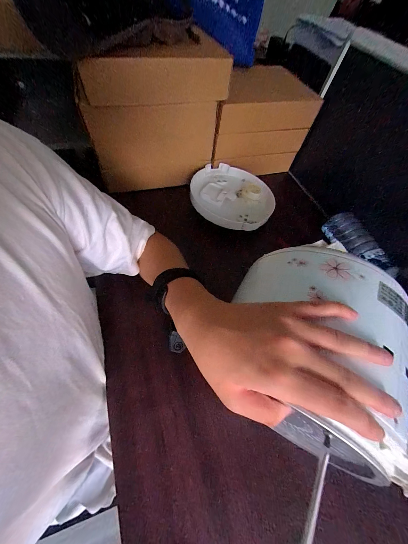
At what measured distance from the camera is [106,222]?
265 mm

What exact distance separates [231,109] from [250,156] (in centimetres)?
15.3

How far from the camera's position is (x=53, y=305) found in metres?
0.198

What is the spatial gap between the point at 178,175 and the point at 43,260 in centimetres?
41.2

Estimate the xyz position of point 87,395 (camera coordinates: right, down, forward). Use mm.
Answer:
(-150, 160, 261)

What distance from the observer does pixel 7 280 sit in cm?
16.2

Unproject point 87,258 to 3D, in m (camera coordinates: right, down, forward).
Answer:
(-0.160, -0.019, 0.277)

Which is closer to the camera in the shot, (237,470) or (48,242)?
(48,242)

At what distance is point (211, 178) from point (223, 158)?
2.81 inches

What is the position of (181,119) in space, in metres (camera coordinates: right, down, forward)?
(-0.045, -0.307, 0.407)

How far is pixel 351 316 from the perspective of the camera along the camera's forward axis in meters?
0.173

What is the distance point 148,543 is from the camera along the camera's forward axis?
241mm

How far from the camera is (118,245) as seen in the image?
0.938 ft

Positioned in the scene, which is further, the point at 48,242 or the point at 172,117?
the point at 172,117

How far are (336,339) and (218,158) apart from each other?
515mm

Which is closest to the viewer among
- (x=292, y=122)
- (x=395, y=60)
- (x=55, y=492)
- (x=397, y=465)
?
(x=397, y=465)

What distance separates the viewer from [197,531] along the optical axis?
24.6 cm

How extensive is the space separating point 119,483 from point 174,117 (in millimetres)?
599

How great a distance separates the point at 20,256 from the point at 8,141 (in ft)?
0.344

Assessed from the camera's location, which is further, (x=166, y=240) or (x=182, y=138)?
(x=182, y=138)

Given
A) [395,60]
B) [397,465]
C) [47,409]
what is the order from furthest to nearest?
[395,60] > [47,409] > [397,465]

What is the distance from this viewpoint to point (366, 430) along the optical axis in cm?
13.1

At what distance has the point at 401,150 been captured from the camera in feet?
1.392
